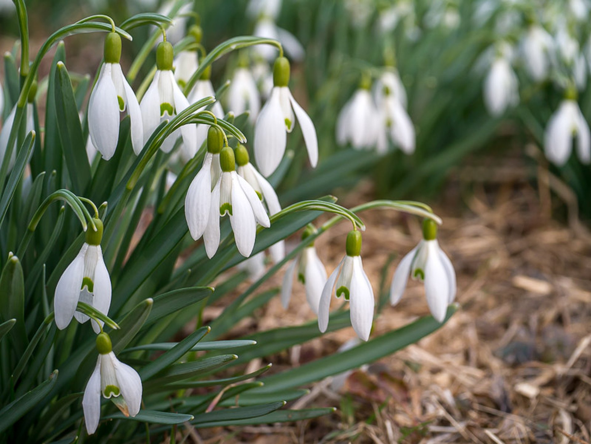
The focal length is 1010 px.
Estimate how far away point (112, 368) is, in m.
0.25
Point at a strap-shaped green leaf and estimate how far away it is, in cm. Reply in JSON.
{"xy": [70, 131], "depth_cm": 27.4}
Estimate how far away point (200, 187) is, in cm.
25.0
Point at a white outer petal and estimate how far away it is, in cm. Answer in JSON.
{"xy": [104, 114], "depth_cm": 25.2}
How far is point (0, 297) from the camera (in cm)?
26.4
